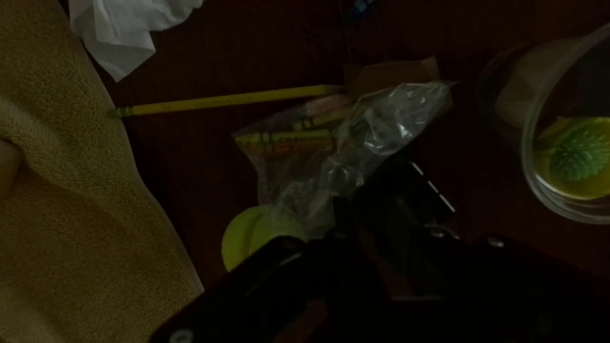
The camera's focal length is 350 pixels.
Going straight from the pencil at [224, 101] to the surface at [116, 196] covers 11.3 cm.
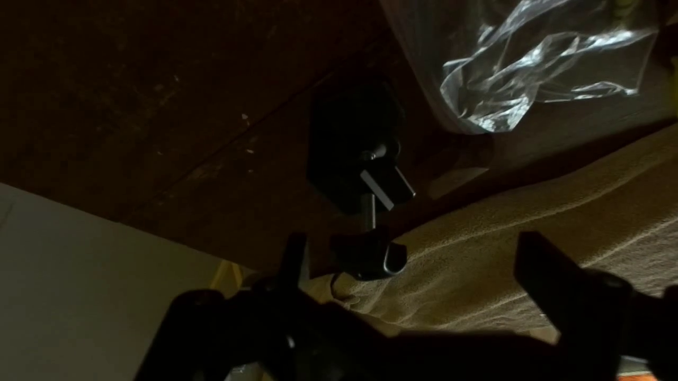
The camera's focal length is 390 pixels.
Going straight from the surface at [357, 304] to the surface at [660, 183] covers 37.3 cm.
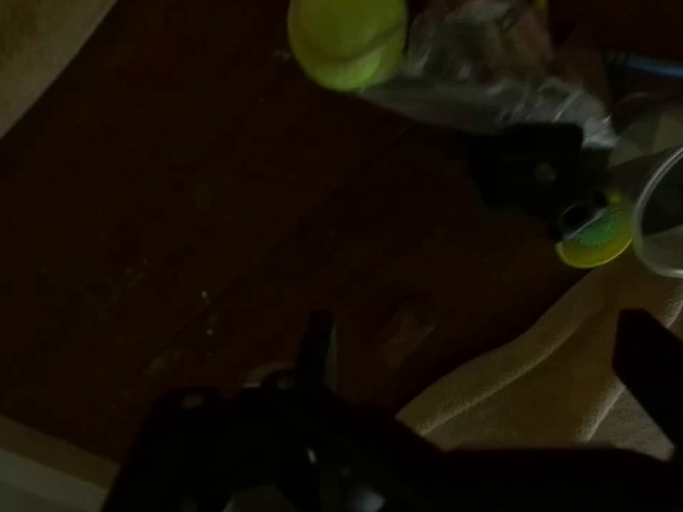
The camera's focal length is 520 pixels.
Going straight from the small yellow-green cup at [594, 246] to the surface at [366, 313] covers 18.7 cm.
